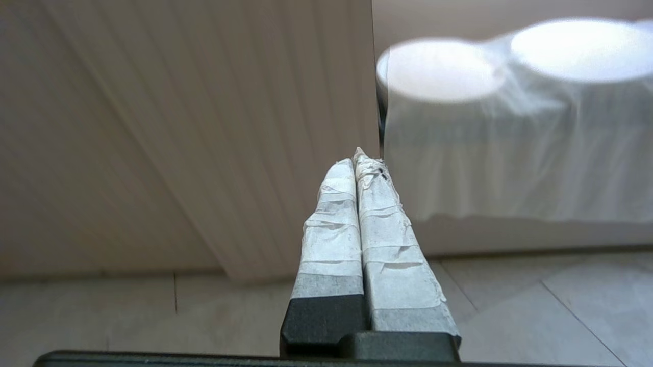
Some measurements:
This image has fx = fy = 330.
(1) Is the ajar door at (255,127) further away from the camera than pixel (21,227)?
Solution: No.
(2) For pixel (61,87) and pixel (105,252), whose distance to the camera is larger?
Solution: pixel (105,252)
(3) Depth to pixel (99,297), please. Report lengths in cm. Just the number.
Solution: 101.7
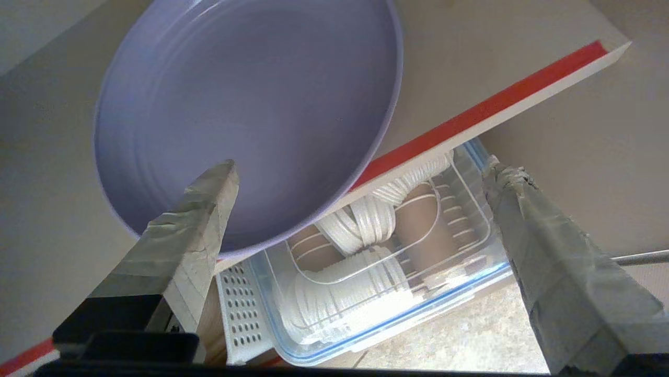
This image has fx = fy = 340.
(4) For pixel (447,44) and the lavender dish at (245,104), whose distance to the camera is larger?
Solution: lavender dish at (245,104)
(5) Depth to pixel (11,255), please. Report lengths in cm. Just the number.
Solution: 25.3
